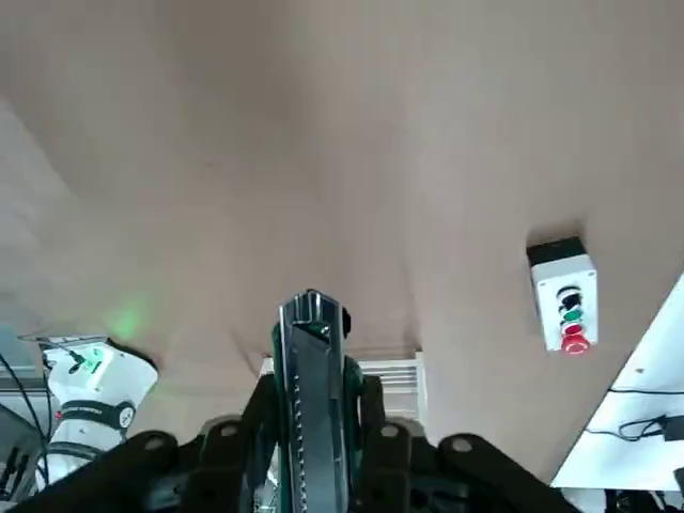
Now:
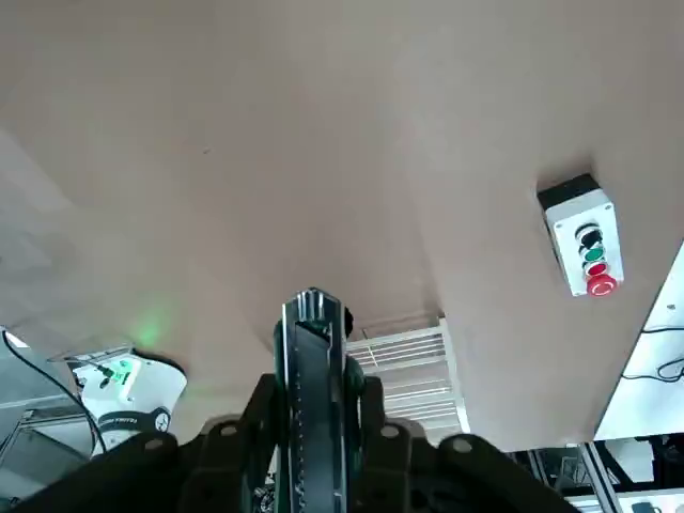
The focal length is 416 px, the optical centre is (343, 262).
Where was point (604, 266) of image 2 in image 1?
[580, 328]
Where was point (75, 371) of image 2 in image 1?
[45, 352]
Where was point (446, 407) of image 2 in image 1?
hidden
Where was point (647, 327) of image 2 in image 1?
[614, 387]
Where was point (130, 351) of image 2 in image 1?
[105, 340]
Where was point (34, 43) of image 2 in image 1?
[58, 37]
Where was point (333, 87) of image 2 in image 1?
[345, 122]
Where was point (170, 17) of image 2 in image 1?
[196, 34]
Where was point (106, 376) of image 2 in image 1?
[76, 362]
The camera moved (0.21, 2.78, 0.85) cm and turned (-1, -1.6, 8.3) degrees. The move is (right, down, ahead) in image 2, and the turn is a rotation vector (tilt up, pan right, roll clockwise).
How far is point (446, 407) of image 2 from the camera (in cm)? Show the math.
Match in image 1: hidden, so can't triangulate
Depth by eye ~ 100.9 cm
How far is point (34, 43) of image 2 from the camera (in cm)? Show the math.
Match in image 1: (58, 37)
Lens distortion: small
With the camera's turn undone = (58, 37) rotated by (1, 1.6, -8.3) degrees = (43, 74)
Shift in y = 74 - 43 = 31 px
Pixels from centre = 74 - 262 = -188 px
Depth = (focal length * move down - pixels from centre * move ahead) / shift = (416 * 2.78 - (-188) * 0.85) / 31 = (1156.48 - (-159.8)) / 31 = 1316.28 / 31 = 42.5 cm
